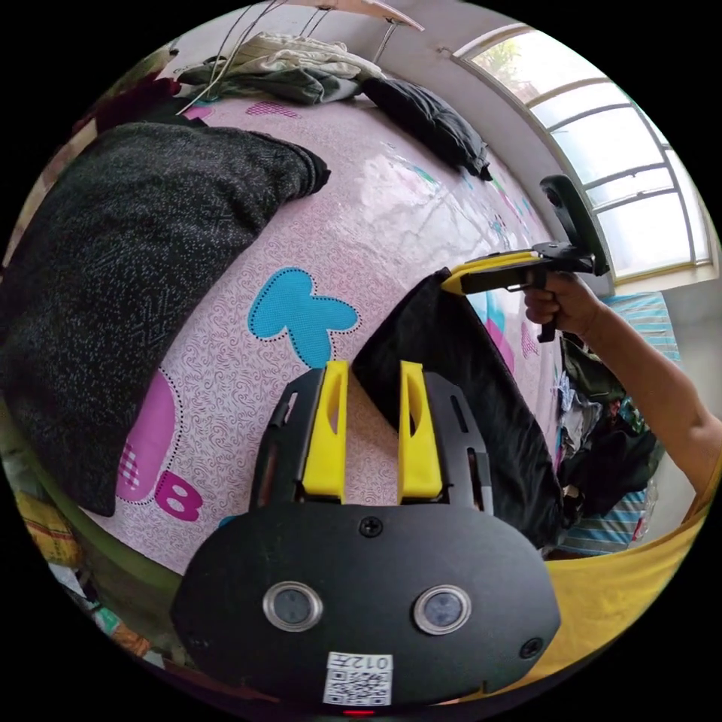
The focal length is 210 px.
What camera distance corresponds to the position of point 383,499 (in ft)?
0.71

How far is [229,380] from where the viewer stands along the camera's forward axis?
0.16 metres

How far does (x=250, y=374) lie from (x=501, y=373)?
356mm

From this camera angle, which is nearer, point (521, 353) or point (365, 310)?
point (365, 310)

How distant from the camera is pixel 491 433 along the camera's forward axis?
0.29m

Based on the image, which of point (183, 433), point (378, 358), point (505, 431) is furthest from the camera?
point (505, 431)

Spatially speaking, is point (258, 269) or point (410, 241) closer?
point (258, 269)

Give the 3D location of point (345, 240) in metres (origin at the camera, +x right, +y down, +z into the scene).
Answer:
(-0.023, -0.154, 0.227)

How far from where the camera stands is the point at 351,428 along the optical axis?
0.684ft

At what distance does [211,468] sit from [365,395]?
16.4cm

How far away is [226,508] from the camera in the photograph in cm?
13.9

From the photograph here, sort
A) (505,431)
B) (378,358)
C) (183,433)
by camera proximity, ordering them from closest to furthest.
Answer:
(183,433), (378,358), (505,431)

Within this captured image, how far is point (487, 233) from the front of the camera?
16.90 inches

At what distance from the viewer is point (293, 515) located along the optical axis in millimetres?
49

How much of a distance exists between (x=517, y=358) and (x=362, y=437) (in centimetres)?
40.7

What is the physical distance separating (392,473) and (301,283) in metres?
0.23

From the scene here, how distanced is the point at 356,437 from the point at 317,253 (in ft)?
0.66

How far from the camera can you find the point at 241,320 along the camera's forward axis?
0.548ft

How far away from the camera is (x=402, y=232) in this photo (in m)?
0.28

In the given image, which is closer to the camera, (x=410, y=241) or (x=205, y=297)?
(x=205, y=297)

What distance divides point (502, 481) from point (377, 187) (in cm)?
54.3

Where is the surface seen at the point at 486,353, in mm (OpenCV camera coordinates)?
(190, -24, 297)

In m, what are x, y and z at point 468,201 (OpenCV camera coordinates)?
(0.272, -0.436, 0.413)
